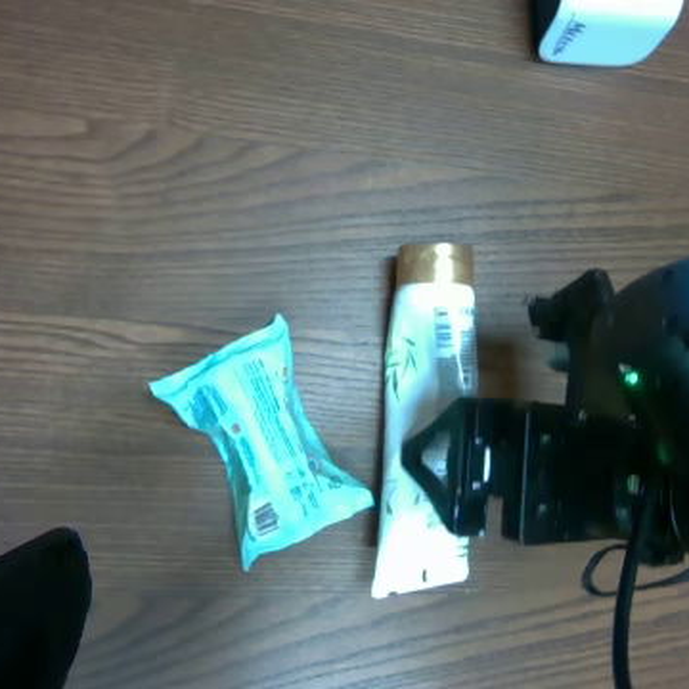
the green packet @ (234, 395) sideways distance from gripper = left 95 millimeters
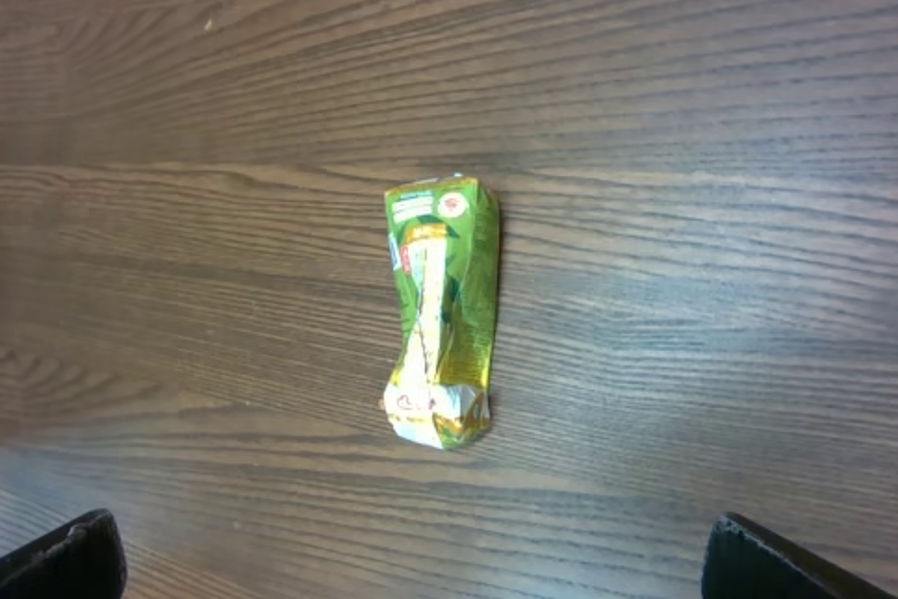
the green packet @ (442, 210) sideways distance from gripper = right 15 millimeters
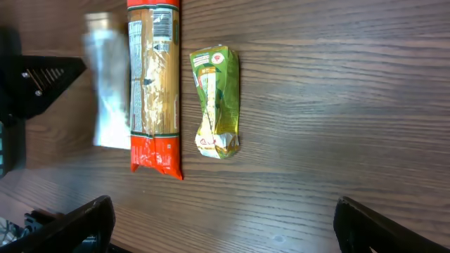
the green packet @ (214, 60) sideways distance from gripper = left 11 millimeters
